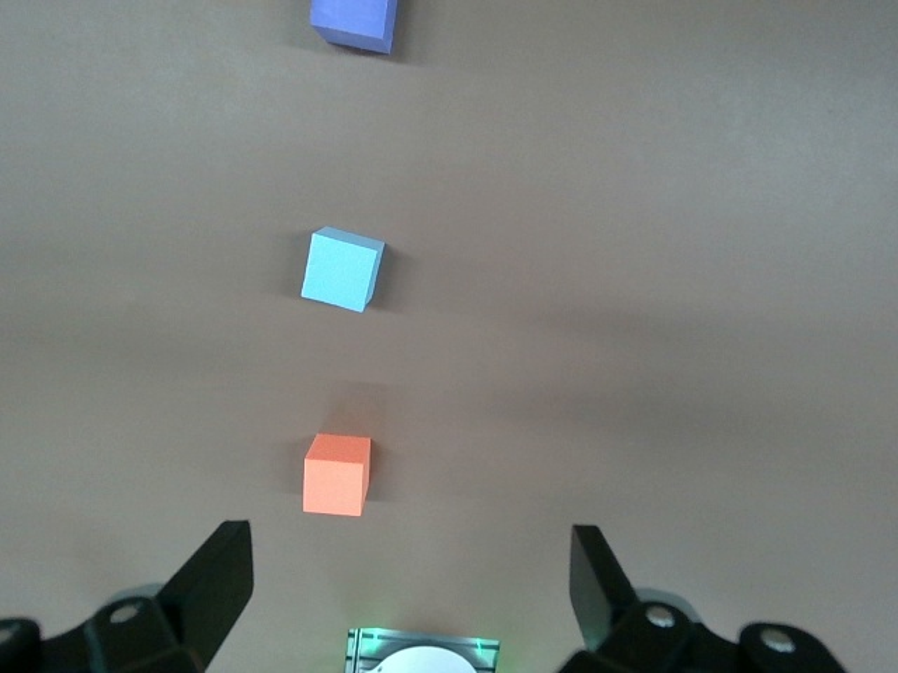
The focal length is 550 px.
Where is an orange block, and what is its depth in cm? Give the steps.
Pixel: (338, 459)
Endpoints: (332, 514), (340, 436)
Apparent span = √((340 − 332)² + (514 − 436)²) = 78 px
Actual span ≈ 8.2 cm
Depth = focal length × actual span ÷ apparent span = 550 × 8.2 ÷ 78 = 57.8 cm
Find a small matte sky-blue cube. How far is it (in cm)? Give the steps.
Pixel: (344, 260)
Endpoints: (307, 259), (375, 277)
Apparent span = √((375 − 307)² + (277 − 259)²) = 70 px
Actual span ≈ 6.2 cm
Depth = focal length × actual span ÷ apparent span = 550 × 6.2 ÷ 70 = 48.7 cm
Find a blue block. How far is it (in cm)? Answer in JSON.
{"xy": [359, 24], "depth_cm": 43.1}
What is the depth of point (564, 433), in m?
0.611
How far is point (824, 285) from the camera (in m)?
0.565
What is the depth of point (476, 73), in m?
0.498
